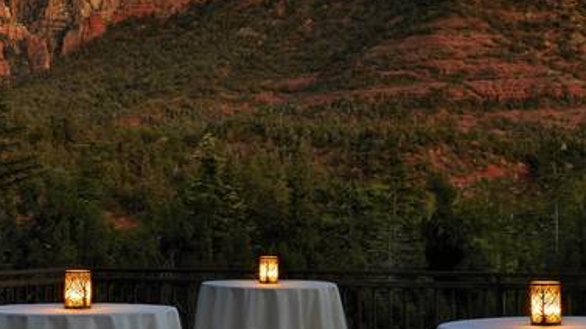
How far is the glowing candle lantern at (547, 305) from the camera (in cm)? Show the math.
Edges: (545, 279), (545, 326)
True size ≈ 15.6 cm
Size in pixels = 326 - 279 = 47 px
Focal length ≈ 1290 px
Distance = focal length * true size / size in pixels = 1290 * 15.6 / 47 = 428.2 cm
